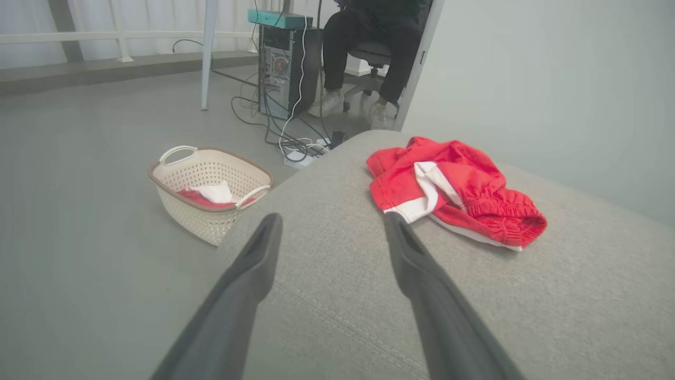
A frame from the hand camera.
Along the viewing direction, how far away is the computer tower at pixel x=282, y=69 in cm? 137.2 centimetres
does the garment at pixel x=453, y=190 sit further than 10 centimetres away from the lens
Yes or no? yes
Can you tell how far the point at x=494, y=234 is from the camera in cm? 26.3 centimetres
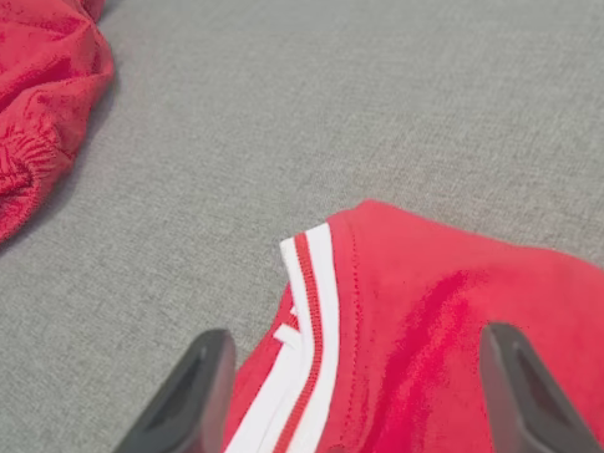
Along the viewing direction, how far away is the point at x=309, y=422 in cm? 14.7 centimetres
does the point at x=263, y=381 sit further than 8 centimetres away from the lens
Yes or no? yes
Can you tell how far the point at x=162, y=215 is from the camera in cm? 26.6 centimetres
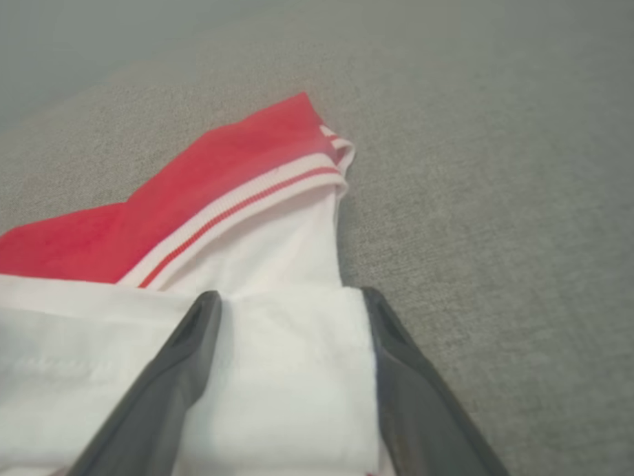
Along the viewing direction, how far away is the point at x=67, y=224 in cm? 14.1 centimetres
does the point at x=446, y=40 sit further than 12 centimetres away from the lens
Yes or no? yes
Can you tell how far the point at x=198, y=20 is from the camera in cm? 55.0 centimetres
